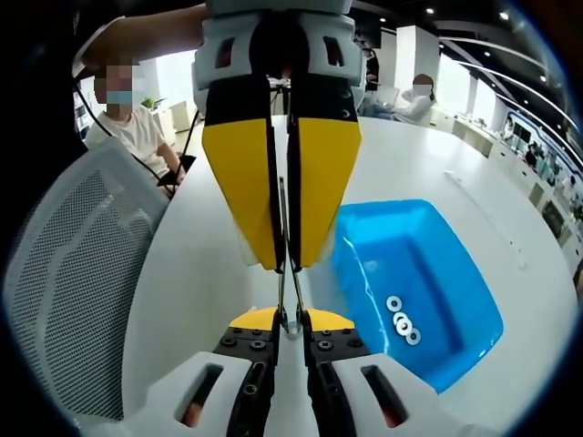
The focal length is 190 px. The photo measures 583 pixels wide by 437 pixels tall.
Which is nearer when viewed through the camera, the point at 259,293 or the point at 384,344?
the point at 384,344

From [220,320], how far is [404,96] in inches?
99.80

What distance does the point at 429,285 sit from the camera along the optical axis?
0.15m

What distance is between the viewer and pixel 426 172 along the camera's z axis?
336 millimetres

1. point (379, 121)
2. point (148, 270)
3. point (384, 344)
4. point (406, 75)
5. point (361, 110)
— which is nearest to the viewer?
point (384, 344)

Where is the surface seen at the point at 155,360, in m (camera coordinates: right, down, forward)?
(-0.123, 0.122, 0.103)

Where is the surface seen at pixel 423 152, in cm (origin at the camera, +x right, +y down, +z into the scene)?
(35.9, -19.6, 42.2)

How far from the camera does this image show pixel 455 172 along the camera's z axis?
354 millimetres

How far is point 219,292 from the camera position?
0.16 metres

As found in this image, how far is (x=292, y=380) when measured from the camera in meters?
0.11

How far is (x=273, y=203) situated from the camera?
5.6 centimetres

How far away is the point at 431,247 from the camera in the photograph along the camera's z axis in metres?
0.17

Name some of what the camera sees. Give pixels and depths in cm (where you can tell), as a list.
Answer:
- blue plastic container (437,247): 15.9 cm
- thin metal tweezers (284,273)

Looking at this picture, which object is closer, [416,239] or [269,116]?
[269,116]

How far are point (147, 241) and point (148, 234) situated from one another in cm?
1.2

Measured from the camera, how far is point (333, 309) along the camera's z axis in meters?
0.15

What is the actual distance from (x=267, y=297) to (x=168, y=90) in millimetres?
4748

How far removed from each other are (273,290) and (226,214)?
12.6cm
